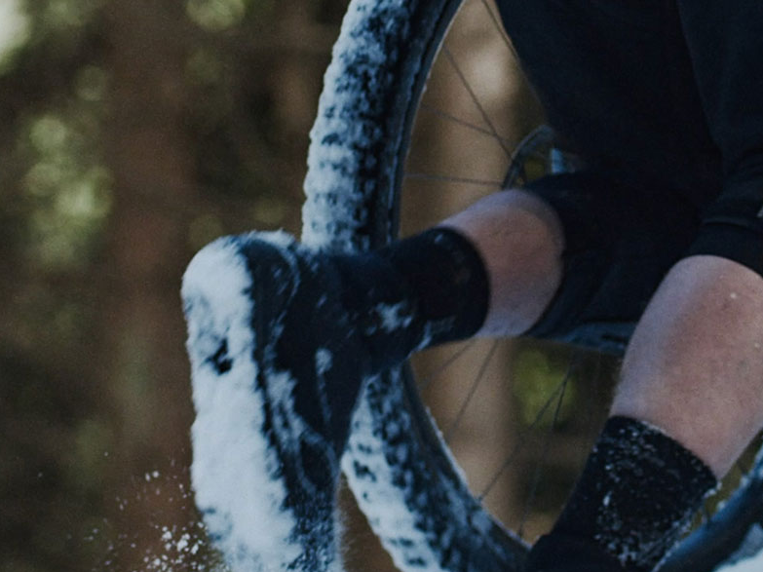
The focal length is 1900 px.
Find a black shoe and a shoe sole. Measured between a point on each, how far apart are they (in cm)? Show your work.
Black shoe: pixel (285, 371), depth ~ 153.1 cm
Shoe sole: pixel (239, 416), depth ~ 151.1 cm
Gap across the image ~ 5.0 cm
Depth gap = 153.1 - 151.1 = 2.0 cm
Distance = sqrt(gap across the image**2 + depth gap**2) = sqrt(5.0**2 + 2.0**2) = 5.4 cm
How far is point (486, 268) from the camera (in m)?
1.802
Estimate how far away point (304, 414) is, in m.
1.546
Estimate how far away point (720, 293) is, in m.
1.632
